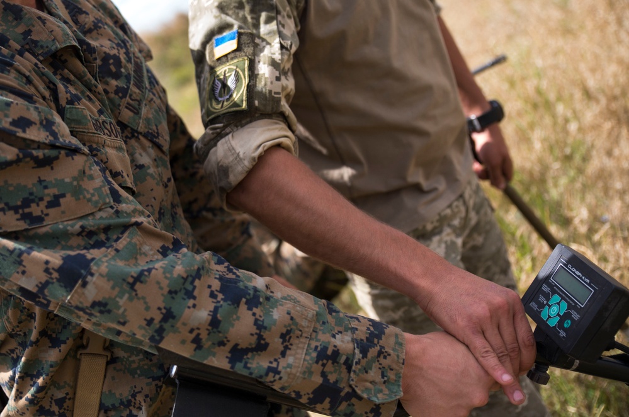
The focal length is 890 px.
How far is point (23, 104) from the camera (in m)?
0.930
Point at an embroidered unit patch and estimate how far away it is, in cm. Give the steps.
Position in the image: (228, 87)
Edge pixels: (210, 118), (242, 57)
Size in the image = √((242 − 210)² + (118 − 57)²) = 69 px
Physical size ≈ 8.6 cm
Distance from the camera = focal length × physical size / size in the image = 890 × 8.6 / 69 = 110.9 cm
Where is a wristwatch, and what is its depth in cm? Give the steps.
Position in the image: (485, 118)
Edge pixels: (468, 130), (502, 107)
Size in the image = √((502 − 468)² + (130 − 107)²) = 41 px
Physical size ≈ 7.3 cm
Distance from the camera = focal length × physical size / size in the image = 890 × 7.3 / 41 = 158.5 cm
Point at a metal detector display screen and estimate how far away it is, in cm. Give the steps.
Position in the image: (572, 285)
Edge pixels: (555, 271), (587, 299)
Size in the image = √((587 − 555)² + (299 − 271)²) = 43 px
Physical size ≈ 4.8 cm
Distance from the camera = focal length × physical size / size in the image = 890 × 4.8 / 43 = 99.3 cm
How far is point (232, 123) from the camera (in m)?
1.121
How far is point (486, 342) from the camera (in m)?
1.031
